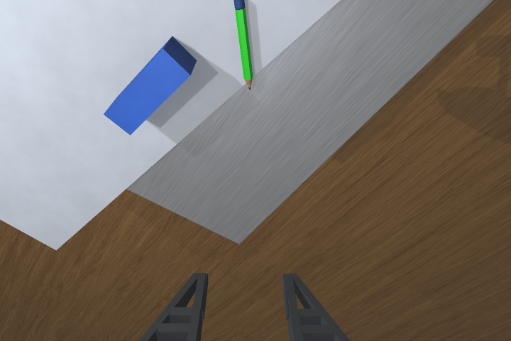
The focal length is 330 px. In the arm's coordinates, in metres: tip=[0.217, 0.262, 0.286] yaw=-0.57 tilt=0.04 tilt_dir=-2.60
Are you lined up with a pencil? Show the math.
Pencil: at (243, 41)
Where the gripper would land: (250, 41)
Gap right in the picture ~ -0.007 m
Gap up in the picture ~ 0.002 m
Picture right, in the arm's axes = (cos(yaw), sin(yaw)) = (cos(-0.57), sin(-0.57)) = (0.842, -0.540)
Picture up, in the arm's axes = (-sin(yaw), cos(yaw)) = (0.540, 0.842)
Move = gap right * picture right + gap up * picture up = -0.007 * (0.842, -0.540) + 0.002 * (0.540, 0.842) = (-0.005, 0.005) m
Goal = tip + move = (0.217, 0.262) + (-0.005, 0.005) = (0.212, 0.267) m
Length of the move = sqrt((-0.005)**2 + 0.005**2) = 0.007 m
Lined up (within 0.02 m)? 0.007 < 0.02, so yes
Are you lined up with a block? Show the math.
Block: at (152, 86)
Where the gripper would land: (250, 41)
Gap right in the picture ~ -0.100 m
Gap up in the picture ~ -0.033 m
Picture right, in the arm's axes = (cos(yaw), sin(yaw)) = (cos(-0.57), sin(-0.57)) = (0.842, -0.540)
Picture up, in the arm's axes = (-sin(yaw), cos(yaw)) = (0.540, 0.842)
Move = gap right * picture right + gap up * picture up = -0.100 * (0.842, -0.540) + (-0.033) * (0.540, 0.842) = (-0.102, 0.026) m
Goal = tip + move = (0.217, 0.262) + (-0.102, 0.026) = (0.115, 0.288) m
Length of the move = sqrt((-0.102)**2 + 0.026**2) = 0.105 m
Lined up (within 0.02 m)? 0.105 >= 0.02, so no
